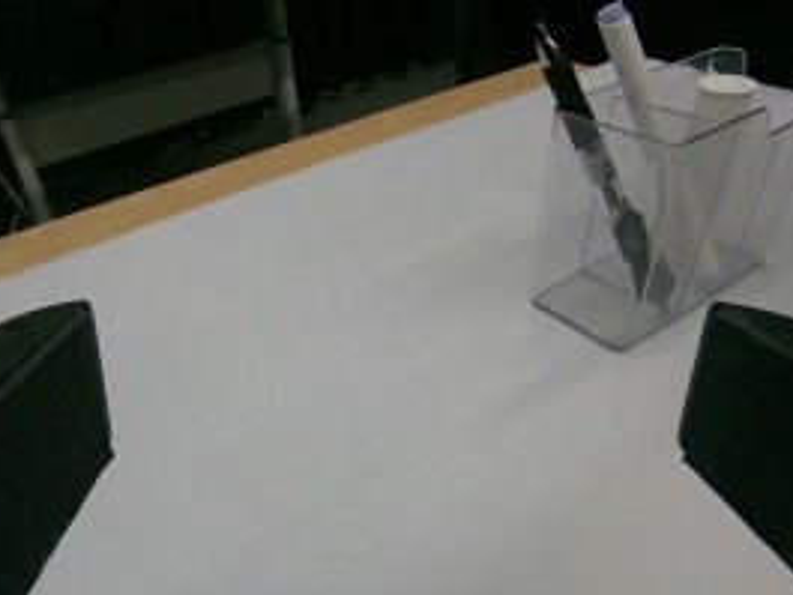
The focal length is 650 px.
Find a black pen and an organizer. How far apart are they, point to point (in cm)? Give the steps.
Black pen: at (629, 234), depth ≈ 27.6 cm
Organizer: at (704, 150), depth ≈ 25.1 cm
Offset in the image plane ≈ 3.3 cm
Depth offset = 27.6 - 25.1 = 2.5 cm
Straight-line distance = √(offset in the image plane² + depth offset²) = √(3.3² + 2.5²) = 4.1 cm
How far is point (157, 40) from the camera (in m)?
2.03
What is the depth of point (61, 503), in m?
0.08
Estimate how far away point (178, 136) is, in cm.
229.6
